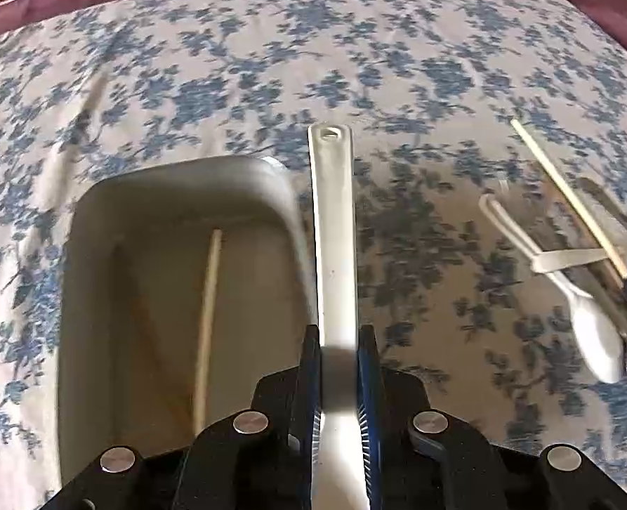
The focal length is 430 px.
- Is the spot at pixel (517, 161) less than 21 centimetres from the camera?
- Nope
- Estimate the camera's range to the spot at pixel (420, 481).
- Somewhere near 6.9 centimetres.
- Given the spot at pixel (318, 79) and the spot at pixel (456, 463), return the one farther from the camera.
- The spot at pixel (318, 79) lies farther out.
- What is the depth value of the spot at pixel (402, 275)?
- 25.6 centimetres, roughly.
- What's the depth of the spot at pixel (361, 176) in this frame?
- Approximately 29.9 centimetres.
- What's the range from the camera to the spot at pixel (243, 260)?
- The camera is 25.7 centimetres from the spot at pixel (243, 260).
